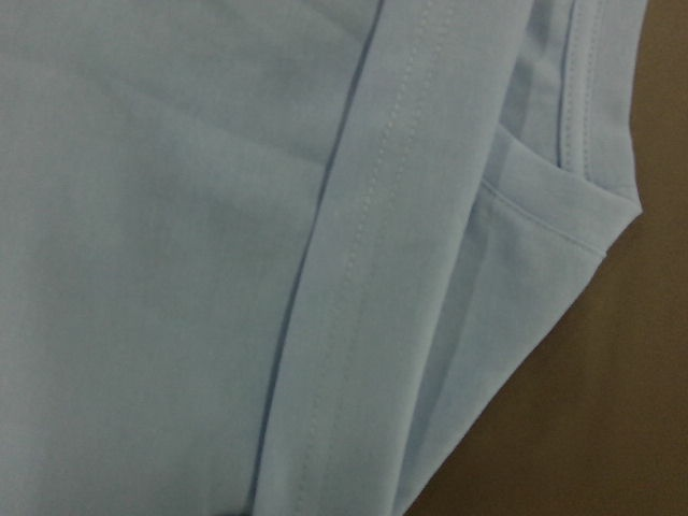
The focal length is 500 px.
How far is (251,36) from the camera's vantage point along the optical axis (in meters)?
0.141

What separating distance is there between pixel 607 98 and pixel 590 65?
1.2 centimetres

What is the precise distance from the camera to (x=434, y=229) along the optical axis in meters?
0.146

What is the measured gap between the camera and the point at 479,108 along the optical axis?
14.8 centimetres

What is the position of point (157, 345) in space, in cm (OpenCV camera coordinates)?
(-5.2, 2.5, 13.7)

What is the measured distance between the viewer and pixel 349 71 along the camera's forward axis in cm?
14.5

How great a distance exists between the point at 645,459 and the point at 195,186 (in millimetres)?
161

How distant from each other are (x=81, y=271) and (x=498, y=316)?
0.391 feet

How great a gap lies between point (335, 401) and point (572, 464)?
77 millimetres

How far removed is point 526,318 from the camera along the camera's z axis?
5.94 inches

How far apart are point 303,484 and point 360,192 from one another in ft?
0.278

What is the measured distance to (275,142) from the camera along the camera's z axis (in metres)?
0.141

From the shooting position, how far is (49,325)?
13.3cm

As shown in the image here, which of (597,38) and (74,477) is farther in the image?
(597,38)

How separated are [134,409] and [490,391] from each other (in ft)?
0.335

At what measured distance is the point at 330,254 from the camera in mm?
142

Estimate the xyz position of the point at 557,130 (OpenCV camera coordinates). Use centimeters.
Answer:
(6.5, -3.8, 15.1)

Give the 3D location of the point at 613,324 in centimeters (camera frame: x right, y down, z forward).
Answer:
(8.3, 2.1, 15.5)

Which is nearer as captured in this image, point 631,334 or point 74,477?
point 74,477

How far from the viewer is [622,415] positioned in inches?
6.11
